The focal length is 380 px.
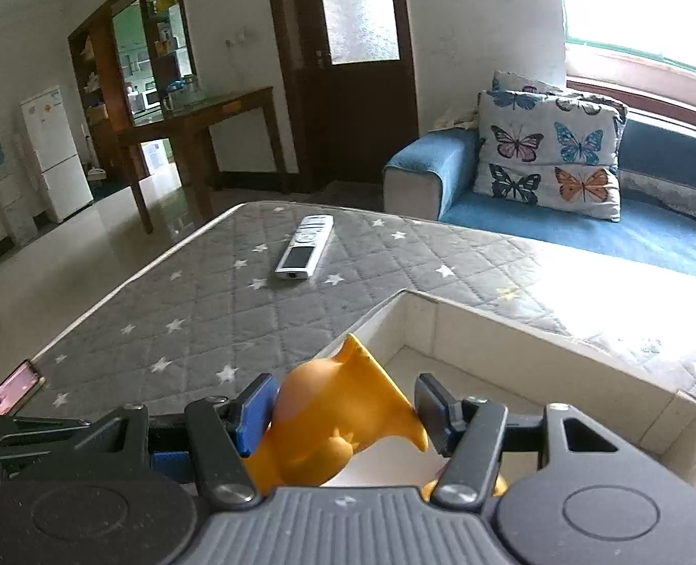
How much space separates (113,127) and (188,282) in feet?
13.557

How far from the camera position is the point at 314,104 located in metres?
2.308

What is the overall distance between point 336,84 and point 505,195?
141.2cm

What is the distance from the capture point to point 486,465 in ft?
0.207

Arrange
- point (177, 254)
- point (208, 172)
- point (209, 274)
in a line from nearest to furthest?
point (209, 274) < point (177, 254) < point (208, 172)

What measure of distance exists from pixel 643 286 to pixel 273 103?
2.395 metres

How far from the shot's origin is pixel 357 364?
0.124 meters

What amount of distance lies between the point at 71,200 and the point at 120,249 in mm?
1568

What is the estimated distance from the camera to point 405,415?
4.65 inches

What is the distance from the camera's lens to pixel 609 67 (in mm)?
1569

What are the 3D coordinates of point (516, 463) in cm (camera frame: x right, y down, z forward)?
(12.4, 13.3, 23.7)

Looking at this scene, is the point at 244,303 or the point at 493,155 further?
the point at 493,155

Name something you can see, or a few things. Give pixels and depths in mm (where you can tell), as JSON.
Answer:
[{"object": "grey star-quilted table", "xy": [182, 315], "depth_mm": 453}, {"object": "phone", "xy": [13, 387]}, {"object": "butterfly pillow", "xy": [549, 152], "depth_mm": 1276}, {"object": "white remote", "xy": [305, 246], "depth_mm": 524}, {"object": "blue sofa", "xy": [600, 228], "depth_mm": 1131}]

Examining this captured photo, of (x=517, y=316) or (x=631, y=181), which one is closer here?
(x=517, y=316)

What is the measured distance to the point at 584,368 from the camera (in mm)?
238

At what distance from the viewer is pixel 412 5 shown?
1529mm

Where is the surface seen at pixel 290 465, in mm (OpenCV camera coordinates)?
(-18, 57, 108)

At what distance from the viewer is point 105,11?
249.8cm
